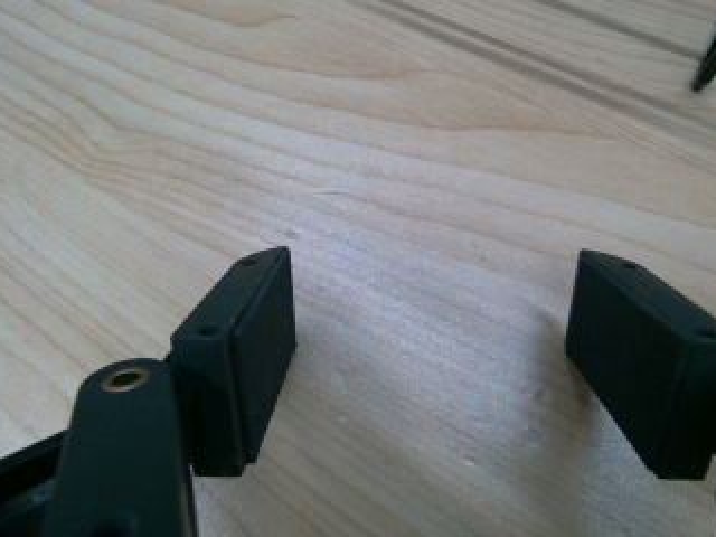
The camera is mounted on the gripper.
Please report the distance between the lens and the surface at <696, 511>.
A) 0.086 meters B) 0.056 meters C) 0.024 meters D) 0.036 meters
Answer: A
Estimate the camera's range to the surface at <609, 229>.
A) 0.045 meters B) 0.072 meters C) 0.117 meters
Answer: C
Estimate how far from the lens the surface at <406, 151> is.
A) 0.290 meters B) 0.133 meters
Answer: B
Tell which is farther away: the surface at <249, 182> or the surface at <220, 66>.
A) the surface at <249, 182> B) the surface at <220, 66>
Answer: B
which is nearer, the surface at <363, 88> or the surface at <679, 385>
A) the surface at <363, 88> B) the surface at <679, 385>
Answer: B
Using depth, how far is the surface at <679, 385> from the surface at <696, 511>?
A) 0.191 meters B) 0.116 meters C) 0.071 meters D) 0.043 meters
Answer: D
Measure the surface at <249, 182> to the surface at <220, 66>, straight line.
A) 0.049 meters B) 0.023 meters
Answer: A
